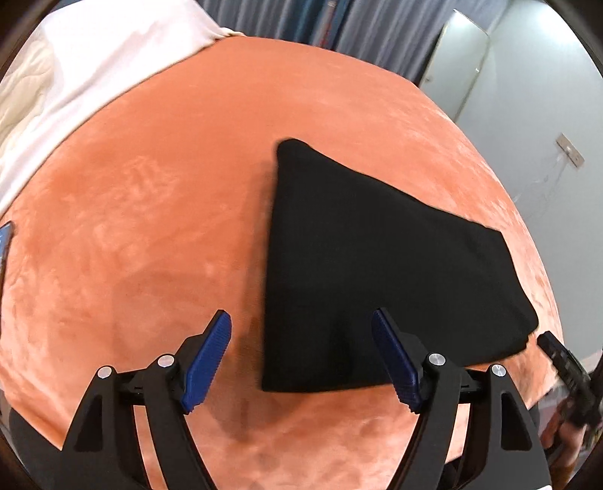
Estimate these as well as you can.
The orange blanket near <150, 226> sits 197 mm from the camera.
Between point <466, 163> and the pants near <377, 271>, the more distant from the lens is point <466, 163>.
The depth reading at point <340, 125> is 410 mm.
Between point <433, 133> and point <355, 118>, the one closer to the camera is point <355, 118>.
